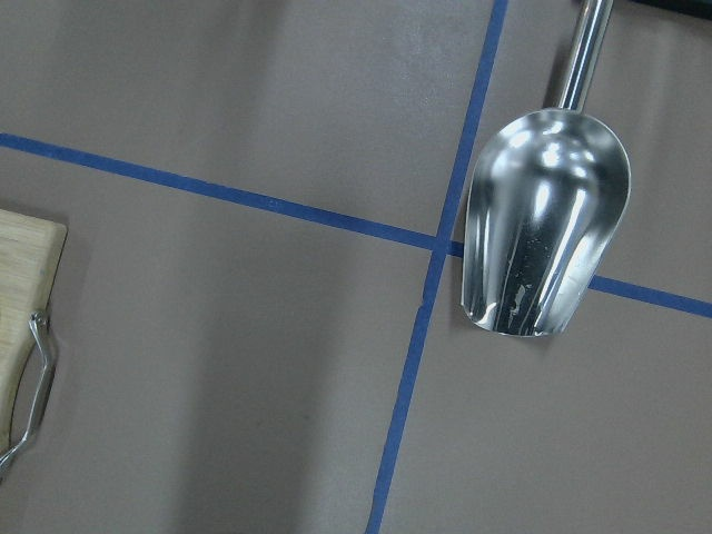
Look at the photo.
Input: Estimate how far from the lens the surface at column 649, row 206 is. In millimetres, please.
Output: 357mm
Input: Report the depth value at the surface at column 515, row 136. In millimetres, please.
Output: 318mm
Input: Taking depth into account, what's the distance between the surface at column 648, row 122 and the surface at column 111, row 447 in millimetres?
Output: 438mm
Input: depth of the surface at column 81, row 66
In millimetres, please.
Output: 371mm
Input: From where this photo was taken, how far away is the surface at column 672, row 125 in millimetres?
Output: 358mm
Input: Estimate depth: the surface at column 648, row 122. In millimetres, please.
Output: 358mm
